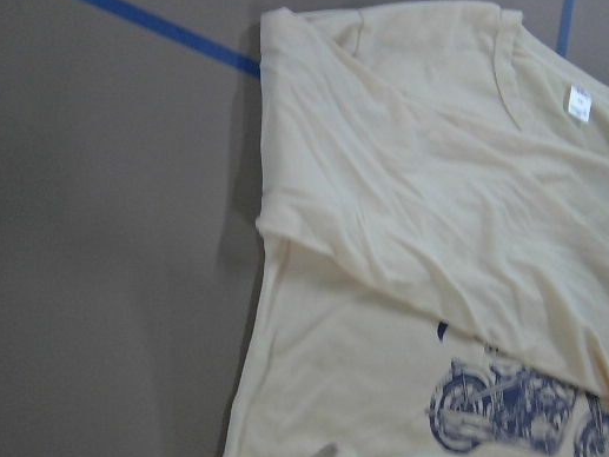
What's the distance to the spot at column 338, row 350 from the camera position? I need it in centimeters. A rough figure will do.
Approximately 33cm

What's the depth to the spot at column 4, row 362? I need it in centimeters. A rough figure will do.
Approximately 27cm

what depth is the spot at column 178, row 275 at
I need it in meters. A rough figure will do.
Approximately 0.31m

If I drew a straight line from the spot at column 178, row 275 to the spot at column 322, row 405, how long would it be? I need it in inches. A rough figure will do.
Approximately 5in

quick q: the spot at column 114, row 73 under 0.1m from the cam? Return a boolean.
False

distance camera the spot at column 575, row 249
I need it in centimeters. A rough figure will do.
Approximately 41cm

